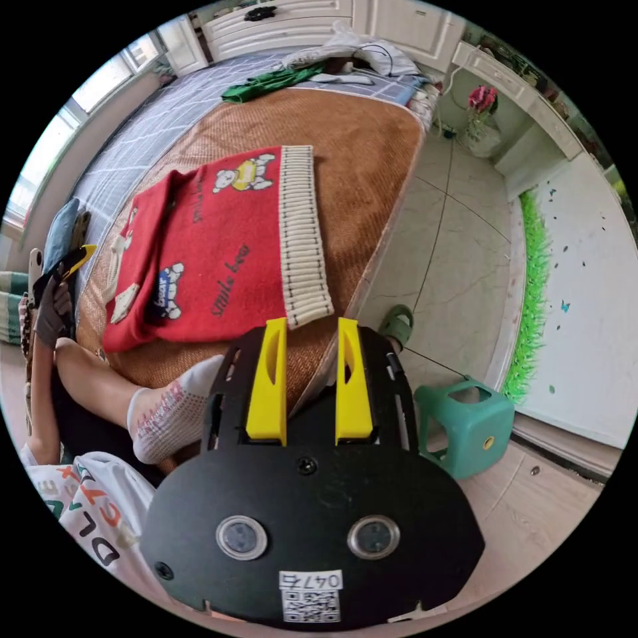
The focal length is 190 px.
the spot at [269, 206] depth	27.5 cm
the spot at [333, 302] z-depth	27.7 cm
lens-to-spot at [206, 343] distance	26.5 cm
